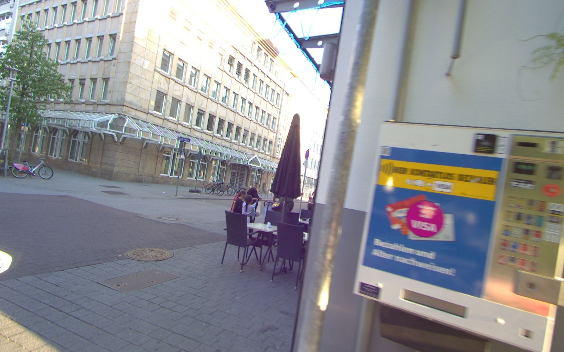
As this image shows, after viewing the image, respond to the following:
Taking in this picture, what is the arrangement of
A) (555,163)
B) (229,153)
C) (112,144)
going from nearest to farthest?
1. (555,163)
2. (112,144)
3. (229,153)

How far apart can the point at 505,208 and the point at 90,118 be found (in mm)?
22319

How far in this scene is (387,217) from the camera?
1702mm

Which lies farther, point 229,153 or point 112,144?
point 229,153

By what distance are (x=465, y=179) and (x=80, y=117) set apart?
2374 centimetres

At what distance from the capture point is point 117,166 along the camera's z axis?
1937 centimetres

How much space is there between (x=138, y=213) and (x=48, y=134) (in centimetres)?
2012

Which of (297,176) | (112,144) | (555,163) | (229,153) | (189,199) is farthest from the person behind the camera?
(229,153)

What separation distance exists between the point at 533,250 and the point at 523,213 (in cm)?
18

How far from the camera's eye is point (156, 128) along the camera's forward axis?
21230mm

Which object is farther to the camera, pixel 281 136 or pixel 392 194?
pixel 281 136

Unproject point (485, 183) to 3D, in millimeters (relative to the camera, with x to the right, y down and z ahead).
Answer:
(1050, -4, 1502)

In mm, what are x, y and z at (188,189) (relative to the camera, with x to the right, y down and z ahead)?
(-7386, 422, 22503)

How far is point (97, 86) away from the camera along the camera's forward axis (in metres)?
20.6

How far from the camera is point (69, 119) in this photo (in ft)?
62.7

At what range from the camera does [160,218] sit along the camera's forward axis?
349 inches

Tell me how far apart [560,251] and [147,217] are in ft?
30.2

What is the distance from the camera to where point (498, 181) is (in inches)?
57.6

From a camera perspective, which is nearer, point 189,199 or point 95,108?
point 189,199

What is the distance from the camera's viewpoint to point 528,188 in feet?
4.74

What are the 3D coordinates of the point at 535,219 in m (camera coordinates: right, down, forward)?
(1.24, 0.17, 1.43)

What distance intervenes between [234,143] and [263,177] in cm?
765

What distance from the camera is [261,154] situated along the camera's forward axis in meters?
35.6
